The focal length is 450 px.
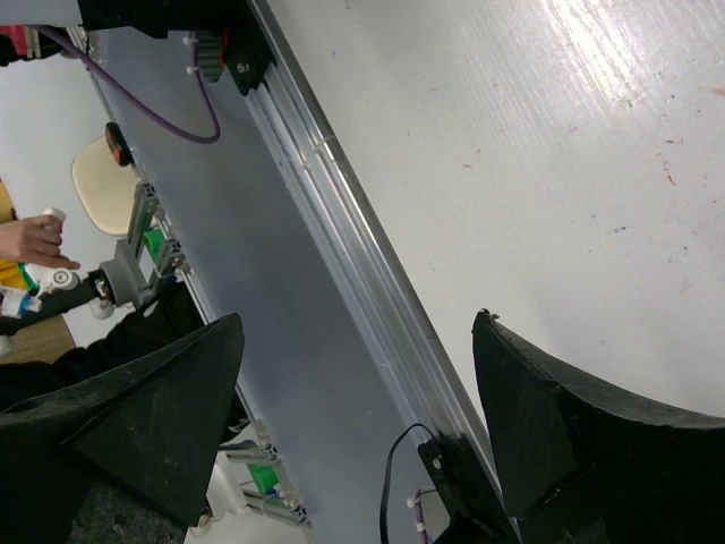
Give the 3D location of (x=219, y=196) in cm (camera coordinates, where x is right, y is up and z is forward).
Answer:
(-21.9, 10.6, 64.0)

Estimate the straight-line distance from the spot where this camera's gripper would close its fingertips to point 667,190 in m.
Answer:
0.18

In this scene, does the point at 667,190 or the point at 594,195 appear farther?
the point at 594,195

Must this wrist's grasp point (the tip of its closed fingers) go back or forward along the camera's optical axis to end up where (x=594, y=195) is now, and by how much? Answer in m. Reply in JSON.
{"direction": "forward", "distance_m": 0.106}

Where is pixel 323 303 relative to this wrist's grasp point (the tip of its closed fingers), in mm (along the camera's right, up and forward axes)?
(-50, -20, 366)

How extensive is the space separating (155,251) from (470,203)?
30.93 inches

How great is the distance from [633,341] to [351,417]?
0.37 metres

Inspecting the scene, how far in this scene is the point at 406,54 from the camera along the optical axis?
32.2 centimetres

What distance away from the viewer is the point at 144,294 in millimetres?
1035

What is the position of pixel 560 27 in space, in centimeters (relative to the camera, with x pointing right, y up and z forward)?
(10.3, 13.2, 24.0)

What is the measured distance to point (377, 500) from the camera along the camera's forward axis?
570 millimetres

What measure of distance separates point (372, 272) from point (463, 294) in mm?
105

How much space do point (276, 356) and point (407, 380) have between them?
0.29 metres

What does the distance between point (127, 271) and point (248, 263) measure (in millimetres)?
560

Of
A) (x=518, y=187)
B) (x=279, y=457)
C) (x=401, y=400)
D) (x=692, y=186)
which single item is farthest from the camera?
(x=279, y=457)

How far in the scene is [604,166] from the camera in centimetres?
24.5

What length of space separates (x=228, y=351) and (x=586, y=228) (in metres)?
0.22

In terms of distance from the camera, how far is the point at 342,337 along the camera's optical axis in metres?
0.51

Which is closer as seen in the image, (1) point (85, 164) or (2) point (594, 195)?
(2) point (594, 195)

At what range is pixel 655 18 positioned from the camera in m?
0.21

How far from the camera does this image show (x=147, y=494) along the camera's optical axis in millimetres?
87

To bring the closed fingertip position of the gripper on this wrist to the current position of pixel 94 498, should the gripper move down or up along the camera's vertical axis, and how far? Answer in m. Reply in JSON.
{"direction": "down", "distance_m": 0.018}

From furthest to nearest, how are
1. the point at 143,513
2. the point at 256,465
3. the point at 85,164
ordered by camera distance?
1. the point at 85,164
2. the point at 256,465
3. the point at 143,513

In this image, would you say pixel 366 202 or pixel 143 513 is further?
pixel 366 202

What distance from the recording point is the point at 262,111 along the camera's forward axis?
47.6 cm

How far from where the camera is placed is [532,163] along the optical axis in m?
0.28

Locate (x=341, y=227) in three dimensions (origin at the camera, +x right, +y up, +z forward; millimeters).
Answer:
(-30, 42, 442)
